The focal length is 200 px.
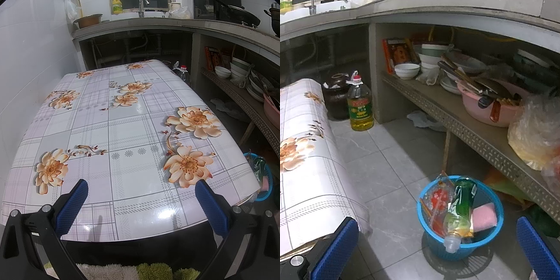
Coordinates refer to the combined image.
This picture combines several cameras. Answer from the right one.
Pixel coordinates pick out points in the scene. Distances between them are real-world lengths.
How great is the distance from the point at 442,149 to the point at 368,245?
62.6cm

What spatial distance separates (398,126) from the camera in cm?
123.6

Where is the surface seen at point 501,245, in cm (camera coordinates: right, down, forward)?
(28.7, 37.0, 57.8)

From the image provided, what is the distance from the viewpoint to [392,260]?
55.2 cm

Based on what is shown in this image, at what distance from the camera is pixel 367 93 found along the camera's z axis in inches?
44.66

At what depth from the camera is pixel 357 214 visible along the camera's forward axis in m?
0.240

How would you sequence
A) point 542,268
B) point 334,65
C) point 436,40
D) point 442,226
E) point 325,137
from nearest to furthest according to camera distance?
point 542,268, point 325,137, point 442,226, point 436,40, point 334,65

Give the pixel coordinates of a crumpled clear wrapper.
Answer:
[438,198]

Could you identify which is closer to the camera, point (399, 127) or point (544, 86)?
point (544, 86)

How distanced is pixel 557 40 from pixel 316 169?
0.426 metres

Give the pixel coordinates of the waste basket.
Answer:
(433, 242)

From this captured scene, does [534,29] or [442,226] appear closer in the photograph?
[534,29]

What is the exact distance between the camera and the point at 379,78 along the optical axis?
1090mm

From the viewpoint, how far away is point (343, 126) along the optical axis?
124.9 cm

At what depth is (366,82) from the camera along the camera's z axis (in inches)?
47.23

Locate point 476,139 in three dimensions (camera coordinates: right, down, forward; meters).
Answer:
(0.156, -0.003, 0.525)

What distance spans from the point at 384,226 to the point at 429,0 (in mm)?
740

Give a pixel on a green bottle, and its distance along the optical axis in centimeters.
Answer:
(460, 207), 44.8 centimeters

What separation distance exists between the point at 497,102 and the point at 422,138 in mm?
709

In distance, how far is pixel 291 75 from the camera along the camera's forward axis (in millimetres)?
1223
